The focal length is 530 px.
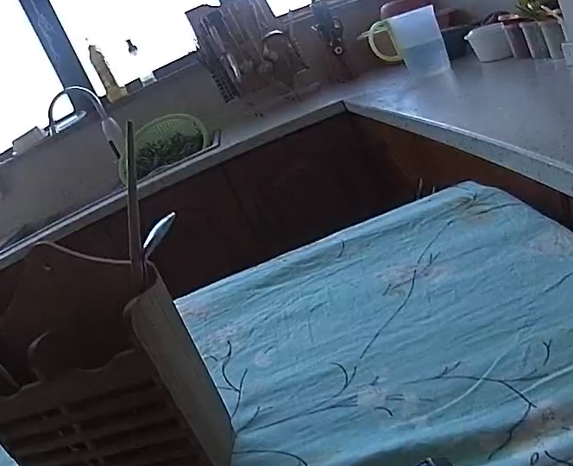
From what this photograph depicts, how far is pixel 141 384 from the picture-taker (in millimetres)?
276

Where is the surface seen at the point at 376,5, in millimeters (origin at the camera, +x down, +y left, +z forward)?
(-954, -401, 2066)

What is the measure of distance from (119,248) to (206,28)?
926 mm

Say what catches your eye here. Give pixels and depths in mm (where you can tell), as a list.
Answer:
- slatted brown wooden utensil holder (104, 409): 282 mm
- spoon (160, 229)

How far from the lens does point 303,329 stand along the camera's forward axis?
0.447 m

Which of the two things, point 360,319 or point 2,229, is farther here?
point 2,229

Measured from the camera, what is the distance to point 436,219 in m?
0.541

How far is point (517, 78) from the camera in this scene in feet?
2.685

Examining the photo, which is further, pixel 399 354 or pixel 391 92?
pixel 391 92

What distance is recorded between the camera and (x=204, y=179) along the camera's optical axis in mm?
1334

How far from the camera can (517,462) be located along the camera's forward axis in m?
0.235

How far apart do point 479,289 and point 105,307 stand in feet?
0.916

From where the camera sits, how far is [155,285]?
310 mm

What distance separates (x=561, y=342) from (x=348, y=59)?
171.7cm

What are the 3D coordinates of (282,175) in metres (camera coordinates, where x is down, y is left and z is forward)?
(-0.146, 0.008, 1.347)

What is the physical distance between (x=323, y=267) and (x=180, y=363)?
26.3cm

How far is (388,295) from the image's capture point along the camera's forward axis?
443mm

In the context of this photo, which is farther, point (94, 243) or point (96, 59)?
point (96, 59)
